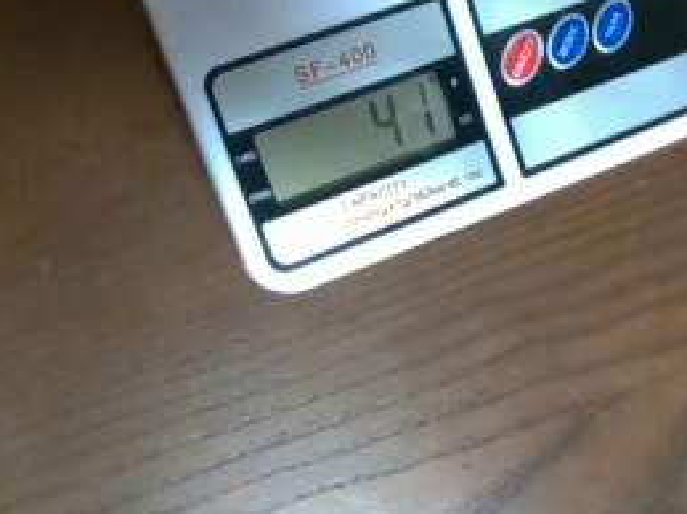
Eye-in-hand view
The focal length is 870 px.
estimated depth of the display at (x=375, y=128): 23 centimetres
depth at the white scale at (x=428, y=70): 23 centimetres
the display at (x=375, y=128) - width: 2 centimetres
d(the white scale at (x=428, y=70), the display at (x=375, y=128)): 2 centimetres
